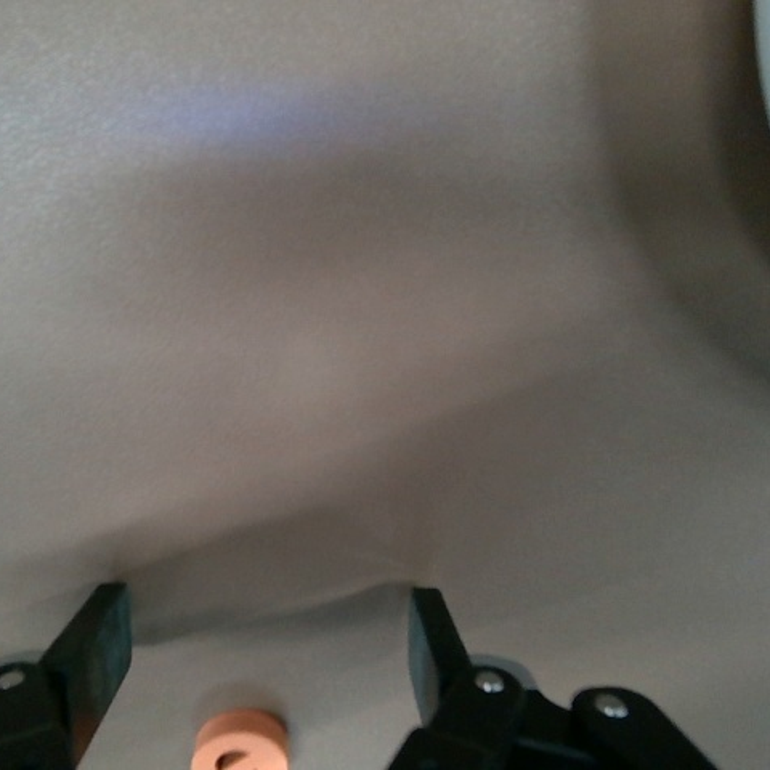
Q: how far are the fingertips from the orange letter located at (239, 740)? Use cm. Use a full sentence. The gap between the jaw tips and the orange letter located at (239, 740) is about 3.3 centimeters.
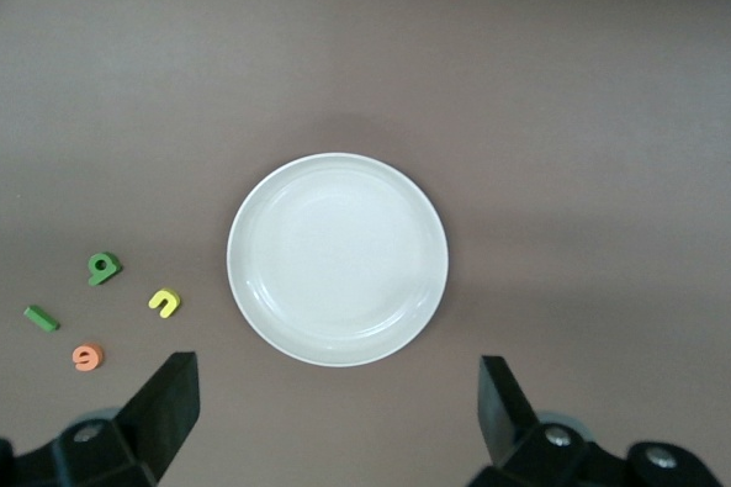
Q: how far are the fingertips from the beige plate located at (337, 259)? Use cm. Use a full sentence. The gap between the jaw tips and the beige plate located at (337, 259) is about 28.7 centimeters.
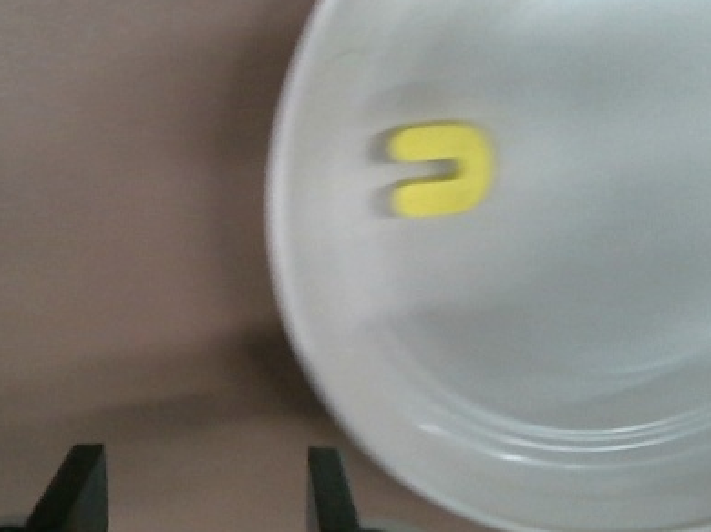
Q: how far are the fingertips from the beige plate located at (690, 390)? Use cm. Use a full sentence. The gap between the jaw tips and the beige plate located at (690, 390) is about 14.3 centimeters.
